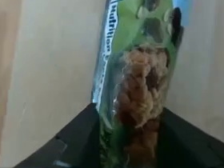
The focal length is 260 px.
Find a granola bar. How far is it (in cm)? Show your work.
Pixel: (146, 43)
Opposite edges: (98, 57), (173, 70)
Span in the image = √((173 − 98)² + (70 − 57)²) = 76 px
Physical span ≈ 2.7 cm
Depth = focal length × physical span / span in the image = 260 × 2.7 / 76 = 9.2 cm
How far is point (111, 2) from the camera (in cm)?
9.1
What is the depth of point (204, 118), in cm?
12.5
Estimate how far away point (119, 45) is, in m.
0.087
